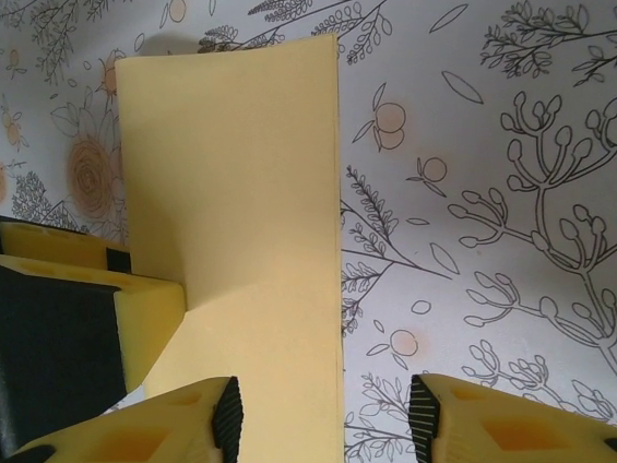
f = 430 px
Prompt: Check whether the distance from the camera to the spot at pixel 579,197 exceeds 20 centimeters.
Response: No.

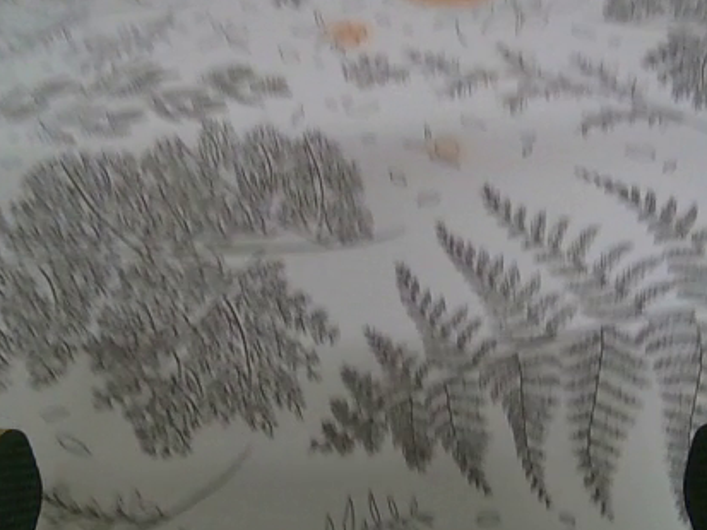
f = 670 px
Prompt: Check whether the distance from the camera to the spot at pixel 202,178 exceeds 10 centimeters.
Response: Yes.

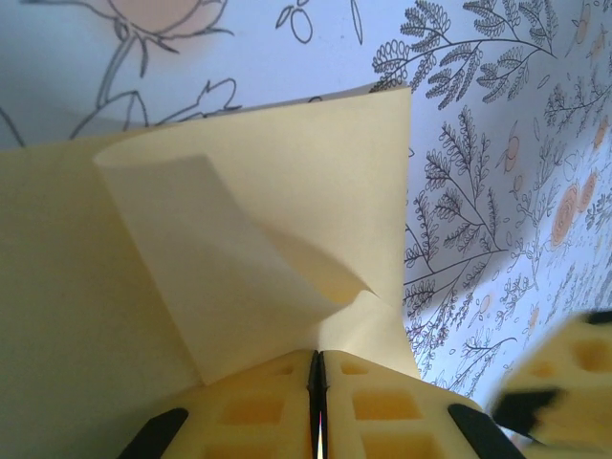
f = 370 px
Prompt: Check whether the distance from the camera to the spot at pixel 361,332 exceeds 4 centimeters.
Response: Yes.

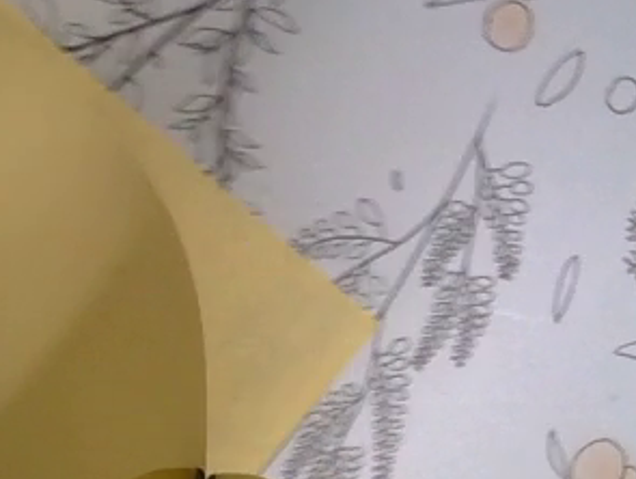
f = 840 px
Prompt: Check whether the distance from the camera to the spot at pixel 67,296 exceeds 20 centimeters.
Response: No.

